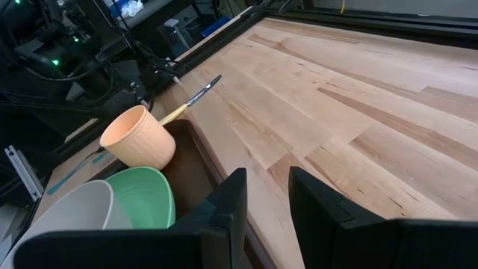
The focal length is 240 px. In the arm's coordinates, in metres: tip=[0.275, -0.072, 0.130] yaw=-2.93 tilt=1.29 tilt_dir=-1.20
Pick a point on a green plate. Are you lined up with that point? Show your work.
Green plate: at (140, 185)
Spot straight below the gripper: below the image
Error right in the image ≈ -0.248 m
Error up in the image ≈ 0.164 m
Image right, in the arm's axes = (cos(yaw), sin(yaw)) = (cos(-2.93), sin(-2.93)) = (-0.978, -0.210)
Image up, in the arm's axes = (-sin(yaw), cos(yaw)) = (0.210, -0.978)
Move = error right × image right + error up × image up = -0.248 × (-0.978, -0.210) + 0.164 × (0.210, -0.978) = (0.277, -0.108) m
New position = tip + move = (0.275, -0.072) + (0.277, -0.108) = (0.552, -0.180) m
Length of the move = √(0.277² + (-0.108)²) = 0.297 m
Lined up (within 0.02 m)? 0.297 ≥ 0.02, so no
